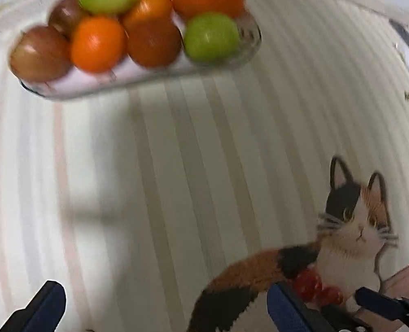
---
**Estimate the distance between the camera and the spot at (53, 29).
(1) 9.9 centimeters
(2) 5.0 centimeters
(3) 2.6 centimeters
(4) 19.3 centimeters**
(4) 19.3 centimeters

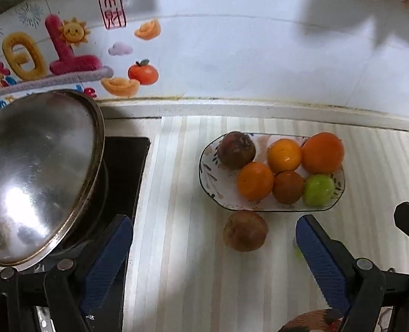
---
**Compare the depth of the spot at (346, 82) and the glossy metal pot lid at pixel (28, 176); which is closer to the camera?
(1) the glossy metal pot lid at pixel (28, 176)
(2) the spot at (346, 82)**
(1) the glossy metal pot lid at pixel (28, 176)

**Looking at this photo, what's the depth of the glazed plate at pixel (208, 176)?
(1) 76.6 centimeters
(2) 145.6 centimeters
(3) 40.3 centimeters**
(3) 40.3 centimeters

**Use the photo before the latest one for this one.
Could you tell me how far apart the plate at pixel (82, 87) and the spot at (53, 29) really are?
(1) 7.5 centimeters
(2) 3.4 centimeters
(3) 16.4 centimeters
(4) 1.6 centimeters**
(1) 7.5 centimeters

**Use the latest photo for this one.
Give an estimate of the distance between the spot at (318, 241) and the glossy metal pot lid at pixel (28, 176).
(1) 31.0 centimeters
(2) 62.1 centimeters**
(1) 31.0 centimeters

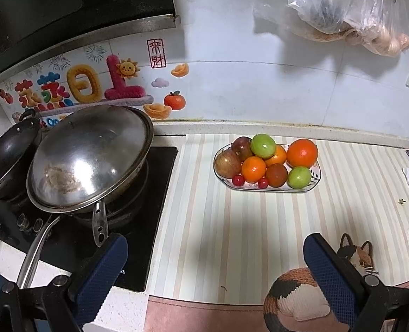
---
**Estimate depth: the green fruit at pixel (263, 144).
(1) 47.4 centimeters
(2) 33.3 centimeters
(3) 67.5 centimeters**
(1) 47.4 centimeters

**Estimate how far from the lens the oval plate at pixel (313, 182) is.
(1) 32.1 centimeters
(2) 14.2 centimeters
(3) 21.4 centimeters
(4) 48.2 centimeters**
(4) 48.2 centimeters

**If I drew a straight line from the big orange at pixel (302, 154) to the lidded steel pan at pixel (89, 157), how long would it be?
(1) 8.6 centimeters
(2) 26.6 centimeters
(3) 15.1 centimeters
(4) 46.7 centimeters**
(4) 46.7 centimeters

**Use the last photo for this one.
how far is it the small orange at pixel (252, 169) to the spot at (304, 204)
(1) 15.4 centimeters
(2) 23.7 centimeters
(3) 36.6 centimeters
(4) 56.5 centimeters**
(1) 15.4 centimeters

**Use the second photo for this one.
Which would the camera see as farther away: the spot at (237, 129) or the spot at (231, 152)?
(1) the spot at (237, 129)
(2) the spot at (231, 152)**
(1) the spot at (237, 129)

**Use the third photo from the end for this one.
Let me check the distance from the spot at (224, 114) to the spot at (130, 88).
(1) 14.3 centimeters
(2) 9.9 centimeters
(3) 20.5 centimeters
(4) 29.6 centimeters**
(2) 9.9 centimeters

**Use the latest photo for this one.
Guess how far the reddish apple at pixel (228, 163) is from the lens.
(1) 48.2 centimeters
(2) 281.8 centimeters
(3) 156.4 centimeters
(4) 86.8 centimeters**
(1) 48.2 centimeters

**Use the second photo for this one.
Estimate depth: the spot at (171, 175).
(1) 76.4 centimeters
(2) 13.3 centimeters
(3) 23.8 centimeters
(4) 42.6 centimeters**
(4) 42.6 centimeters

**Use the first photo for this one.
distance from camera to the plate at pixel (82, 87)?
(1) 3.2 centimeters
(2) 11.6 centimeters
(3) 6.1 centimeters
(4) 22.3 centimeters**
(4) 22.3 centimeters

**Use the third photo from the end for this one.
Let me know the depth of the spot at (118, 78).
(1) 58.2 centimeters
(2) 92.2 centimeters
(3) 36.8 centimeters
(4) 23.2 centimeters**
(4) 23.2 centimeters

